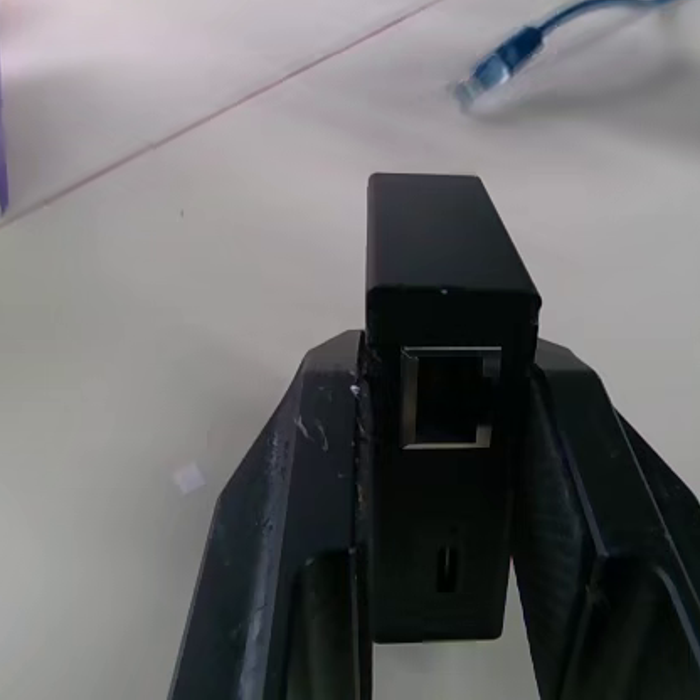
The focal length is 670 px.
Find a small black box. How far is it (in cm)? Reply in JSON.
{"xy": [446, 397], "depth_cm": 7.8}
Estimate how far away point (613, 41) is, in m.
0.269
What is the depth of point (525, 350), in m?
0.076
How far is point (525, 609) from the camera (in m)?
0.079
